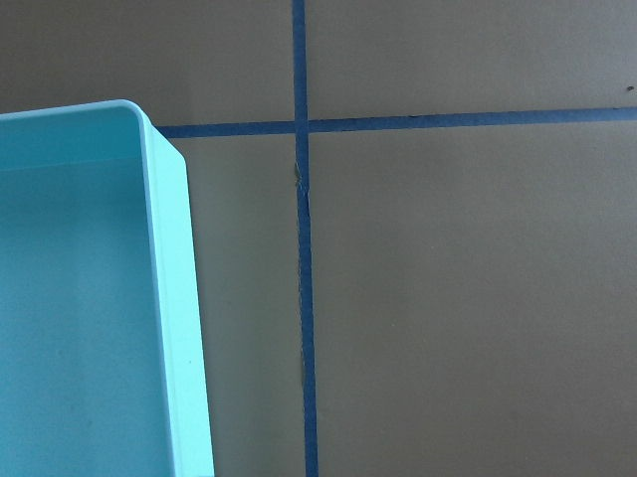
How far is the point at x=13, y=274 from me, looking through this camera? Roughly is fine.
Around 37 cm.

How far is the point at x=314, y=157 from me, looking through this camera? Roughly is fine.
Around 37 cm.

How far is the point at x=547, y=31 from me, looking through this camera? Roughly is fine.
Around 36 cm.

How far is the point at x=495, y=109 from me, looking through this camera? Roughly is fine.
Around 36 cm.

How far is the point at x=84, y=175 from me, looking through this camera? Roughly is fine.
Around 37 cm.

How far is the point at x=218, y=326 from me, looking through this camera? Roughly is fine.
Around 37 cm.

